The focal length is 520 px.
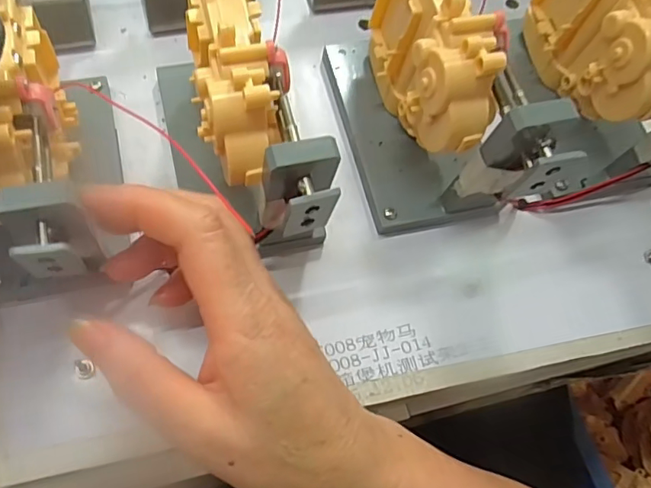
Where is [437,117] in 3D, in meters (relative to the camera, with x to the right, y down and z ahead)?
(0.049, -0.056, 0.249)

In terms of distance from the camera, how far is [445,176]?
0.29 meters

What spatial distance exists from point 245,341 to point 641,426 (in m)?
0.74

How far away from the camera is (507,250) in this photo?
293 millimetres

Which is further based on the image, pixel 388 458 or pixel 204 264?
pixel 388 458

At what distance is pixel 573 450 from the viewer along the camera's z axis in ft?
2.02

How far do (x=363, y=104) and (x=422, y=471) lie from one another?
0.20m

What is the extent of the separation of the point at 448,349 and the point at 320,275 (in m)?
0.07

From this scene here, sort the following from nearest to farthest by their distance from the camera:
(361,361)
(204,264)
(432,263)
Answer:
1. (204,264)
2. (361,361)
3. (432,263)

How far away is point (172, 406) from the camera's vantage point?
0.17 metres

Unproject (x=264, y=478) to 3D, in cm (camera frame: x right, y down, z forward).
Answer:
(-2.2, 8.4, 17.9)

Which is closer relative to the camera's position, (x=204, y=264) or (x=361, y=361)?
(x=204, y=264)

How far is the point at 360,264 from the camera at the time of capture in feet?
0.91

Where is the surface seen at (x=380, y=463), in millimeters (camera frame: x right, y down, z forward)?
(20, 85, 199)

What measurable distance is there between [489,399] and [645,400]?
526 mm

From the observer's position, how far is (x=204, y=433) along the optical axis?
0.565 feet

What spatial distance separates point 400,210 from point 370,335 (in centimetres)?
6.8

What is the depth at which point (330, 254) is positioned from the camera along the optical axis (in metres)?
0.28

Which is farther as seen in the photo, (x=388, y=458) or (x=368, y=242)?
(x=368, y=242)

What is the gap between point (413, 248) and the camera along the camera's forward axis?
0.926 feet

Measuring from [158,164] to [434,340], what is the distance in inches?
6.79

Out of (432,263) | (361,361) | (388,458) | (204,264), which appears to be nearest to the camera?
(204,264)

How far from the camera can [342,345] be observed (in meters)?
0.26
